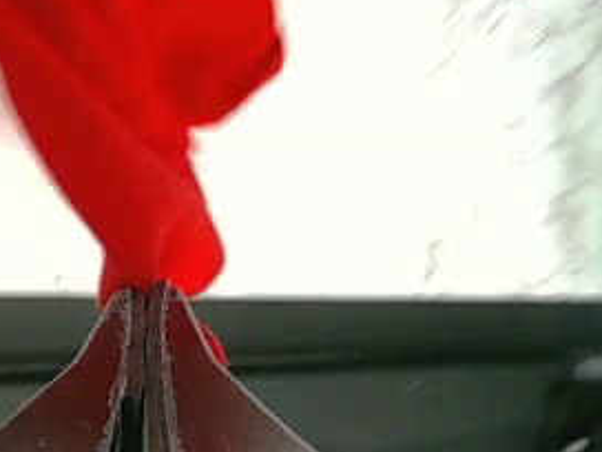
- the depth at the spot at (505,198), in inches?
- 19 in.
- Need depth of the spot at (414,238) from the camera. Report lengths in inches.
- 17 in.
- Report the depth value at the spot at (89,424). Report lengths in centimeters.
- 9 cm.
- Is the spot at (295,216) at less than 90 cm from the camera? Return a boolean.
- True
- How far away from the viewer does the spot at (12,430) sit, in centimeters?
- 9 cm.
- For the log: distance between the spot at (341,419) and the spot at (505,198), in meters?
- 0.15 m.
